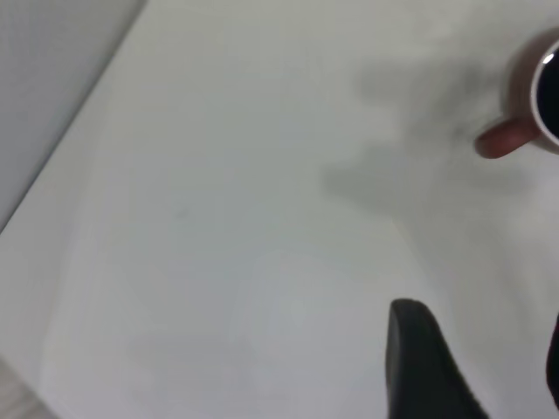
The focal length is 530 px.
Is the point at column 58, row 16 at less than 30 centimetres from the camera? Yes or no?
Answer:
no
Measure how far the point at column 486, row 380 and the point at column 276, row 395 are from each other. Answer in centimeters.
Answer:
20.9 centimetres
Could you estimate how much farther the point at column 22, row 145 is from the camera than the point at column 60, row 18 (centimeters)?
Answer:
7.4 centimetres
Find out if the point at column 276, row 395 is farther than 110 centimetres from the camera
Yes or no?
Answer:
no
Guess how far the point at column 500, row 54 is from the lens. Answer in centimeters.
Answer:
43.2 centimetres
